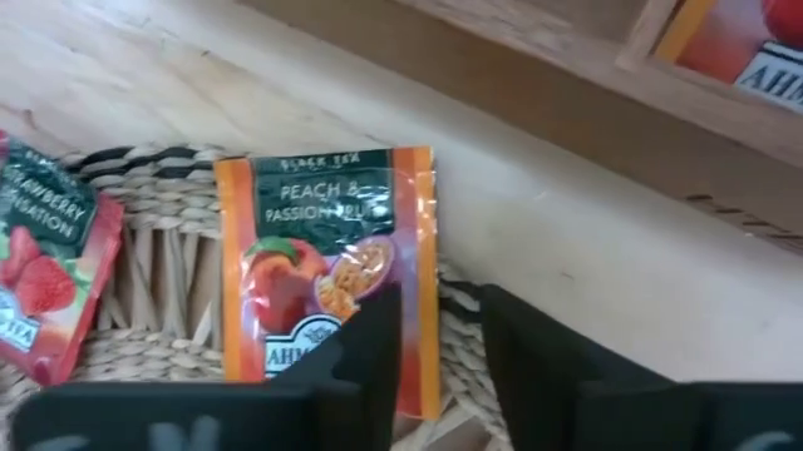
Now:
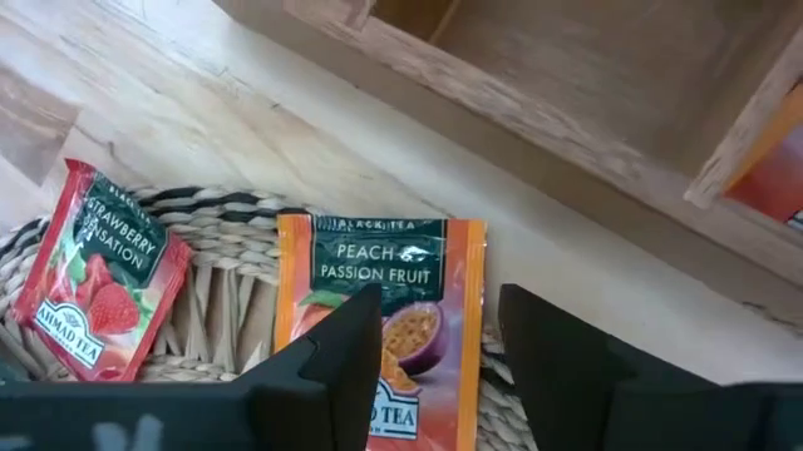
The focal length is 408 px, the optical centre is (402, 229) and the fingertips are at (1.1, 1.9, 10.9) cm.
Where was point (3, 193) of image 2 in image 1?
out of view
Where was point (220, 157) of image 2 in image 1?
[149, 113]
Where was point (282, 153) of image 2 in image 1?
[216, 102]
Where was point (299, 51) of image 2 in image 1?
out of view
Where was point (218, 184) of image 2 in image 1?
[150, 141]
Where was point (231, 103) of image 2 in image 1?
[156, 55]
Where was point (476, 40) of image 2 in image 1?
out of view
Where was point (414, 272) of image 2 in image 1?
[362, 206]
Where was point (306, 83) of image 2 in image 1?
[236, 25]
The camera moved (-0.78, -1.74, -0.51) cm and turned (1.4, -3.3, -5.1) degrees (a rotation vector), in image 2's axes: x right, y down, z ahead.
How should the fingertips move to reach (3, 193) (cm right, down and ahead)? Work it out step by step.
Same point in image 1: out of view, so can't triangulate
Depth by eye ≈ 18.3 cm
Right of the camera ≈ -18.1 cm
Down from the camera ≈ -1.6 cm
From the fingertips = (right, down, depth) - fingertips = (-18.1, -1.6, 18.3) - (1.1, 1.9, 10.9) = (-19.2, -3.5, 7.4) cm
If I closed now, would that point be between the fingertips? no
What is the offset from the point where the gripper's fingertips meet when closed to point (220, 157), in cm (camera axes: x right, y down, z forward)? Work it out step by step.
Same point in image 1: (149, 113)
Lens distortion: small
Corrected for the turn = (149, 113) rotated by (-1.4, 3.3, 5.1) degrees = (192, 107)
Shift in y = 107 - 157 = -50 px
Pixels from centre = 107 - 229 = -122 px
Depth = (focal length · move down - pixels from centre · move ahead) / shift = (408 · (-1.74) - (-122) · (-0.51)) / (-50) = (-709.92 - 62.22) / (-50) = -772.14 / (-50) = 15.4 cm
Right of the camera = (x - centre x) · depth / focal length = (220 - 402) · 15.4 / 408 = -6.9 cm
Down from the camera = (y - centre y) · depth / focal length = (157 - 229) · 15.4 / 408 = -2.7 cm
From the fingertips = (right, down, depth) - fingertips = (-6.9, -2.7, 15.4) - (1.1, 1.9, 10.9) = (-8.0, -4.6, 4.5) cm
If I closed now, would that point be between the fingertips? no
